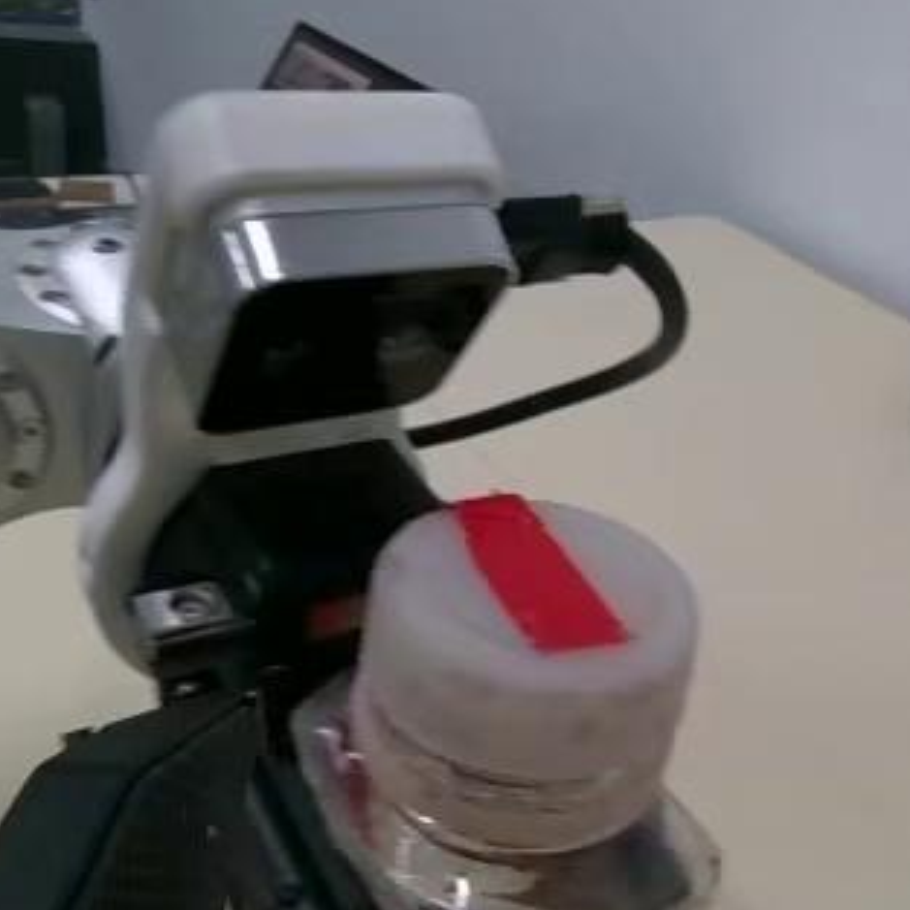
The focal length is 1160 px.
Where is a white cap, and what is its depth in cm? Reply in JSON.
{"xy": [571, 725], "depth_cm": 13.0}
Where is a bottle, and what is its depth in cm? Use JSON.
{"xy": [492, 748], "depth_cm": 13.2}
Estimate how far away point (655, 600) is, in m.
0.140
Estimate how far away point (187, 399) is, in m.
0.179
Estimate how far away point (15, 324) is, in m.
0.218
